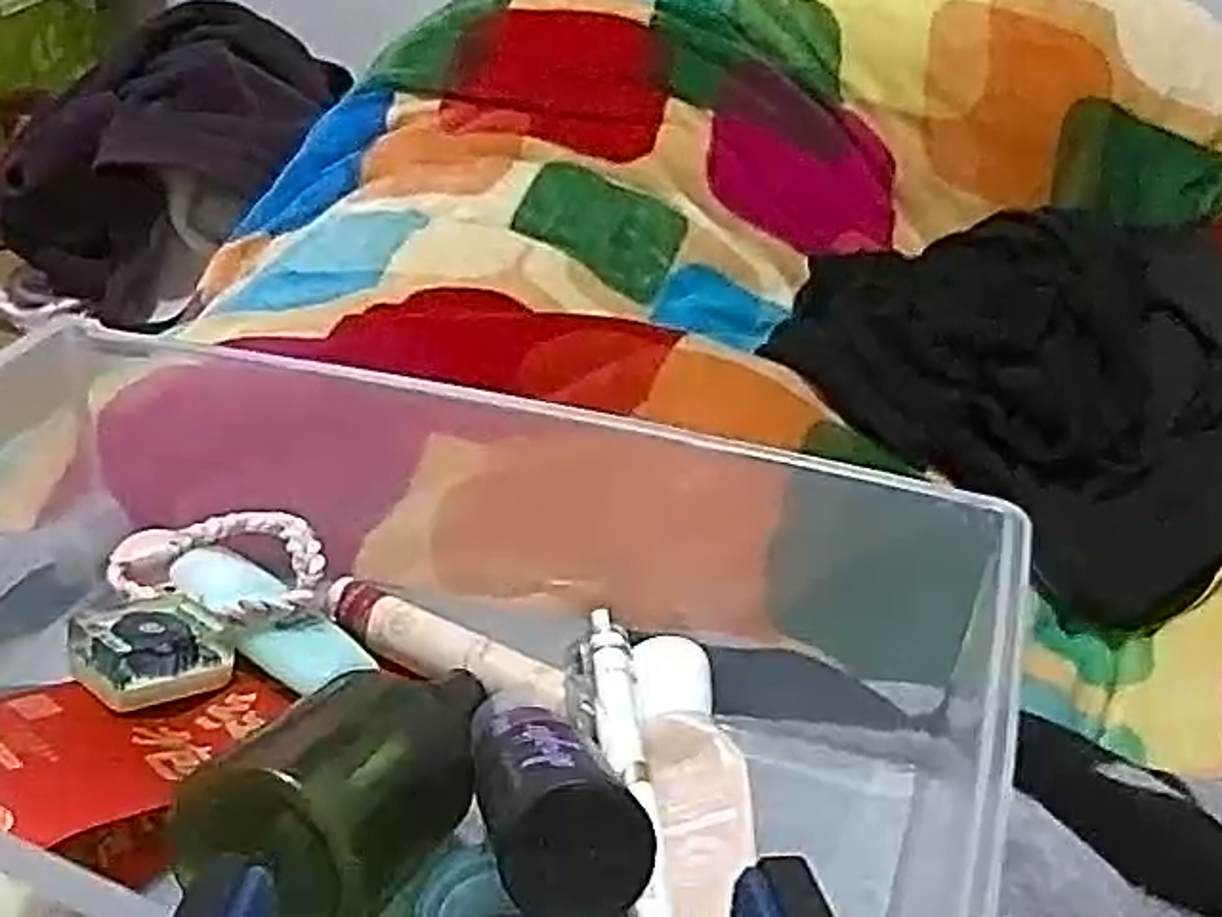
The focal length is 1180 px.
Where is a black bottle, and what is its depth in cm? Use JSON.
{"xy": [556, 803], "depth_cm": 18.3}
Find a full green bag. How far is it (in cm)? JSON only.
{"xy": [14, 39], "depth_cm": 151.8}
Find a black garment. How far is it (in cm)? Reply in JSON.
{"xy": [1068, 400], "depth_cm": 56.3}
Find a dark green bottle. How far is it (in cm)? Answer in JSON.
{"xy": [323, 803], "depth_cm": 19.8}
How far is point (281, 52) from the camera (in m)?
1.037
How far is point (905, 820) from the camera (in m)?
0.257
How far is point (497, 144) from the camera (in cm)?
74.2
